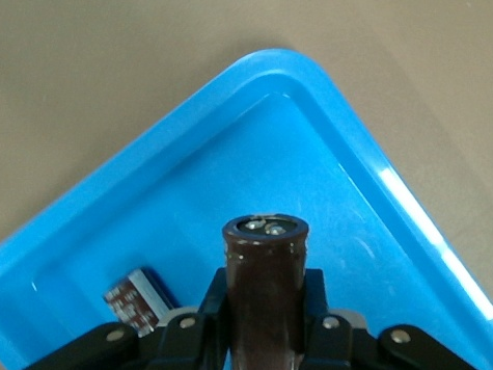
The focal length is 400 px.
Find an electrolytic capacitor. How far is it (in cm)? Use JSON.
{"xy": [267, 300], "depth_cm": 12.6}
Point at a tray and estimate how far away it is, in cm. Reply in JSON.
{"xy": [394, 203], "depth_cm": 23.1}
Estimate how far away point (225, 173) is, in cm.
25.9
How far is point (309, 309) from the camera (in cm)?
13.0
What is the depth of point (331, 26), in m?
0.250
